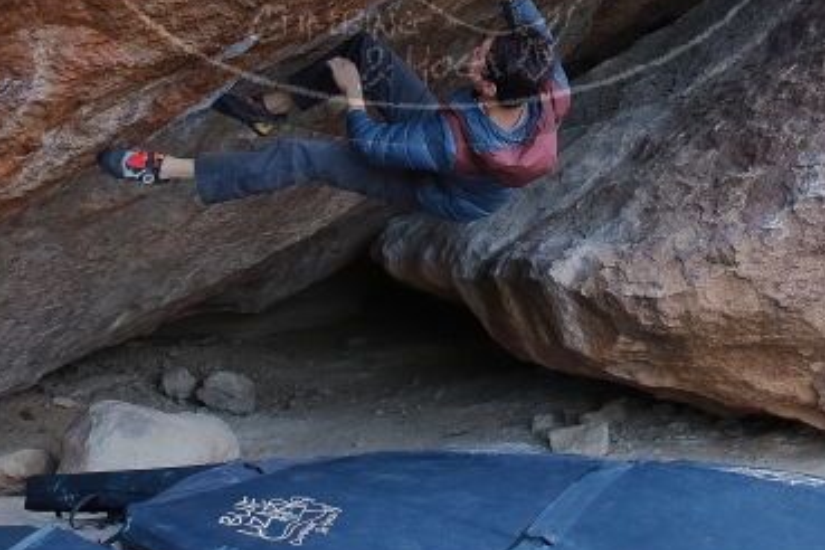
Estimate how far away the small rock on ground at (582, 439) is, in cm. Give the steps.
Opposite edges: (545, 437), (611, 437)
Physical size: about 27.3 cm
Size in pixels = 611 - 545 = 66 px
Focal length: about 1070 px
Distance from the camera = focal length * physical size / size in pixels = 1070 * 27.3 / 66 = 442.6 cm
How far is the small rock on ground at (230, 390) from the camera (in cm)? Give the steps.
Opposite edges: (194, 393), (257, 393)
Physical size: about 32.7 cm
Size in pixels = 257 - 194 = 63 px
Distance from the camera = focal length * physical size / size in pixels = 1070 * 32.7 / 63 = 555.4 cm
